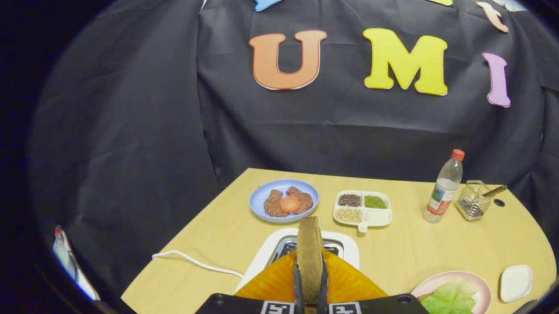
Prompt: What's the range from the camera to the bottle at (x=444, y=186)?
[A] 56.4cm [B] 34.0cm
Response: B

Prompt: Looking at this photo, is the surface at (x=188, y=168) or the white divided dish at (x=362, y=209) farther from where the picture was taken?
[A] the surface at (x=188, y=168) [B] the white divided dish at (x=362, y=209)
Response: A

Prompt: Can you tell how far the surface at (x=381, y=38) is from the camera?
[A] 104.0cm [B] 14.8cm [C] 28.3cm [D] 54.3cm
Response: D

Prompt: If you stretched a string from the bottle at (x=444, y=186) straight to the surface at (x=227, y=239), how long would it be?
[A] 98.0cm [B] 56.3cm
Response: B

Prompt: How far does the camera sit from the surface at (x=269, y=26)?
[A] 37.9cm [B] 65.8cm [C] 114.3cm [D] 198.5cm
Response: B

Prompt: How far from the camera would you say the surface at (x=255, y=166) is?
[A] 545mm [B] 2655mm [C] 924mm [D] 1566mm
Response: C

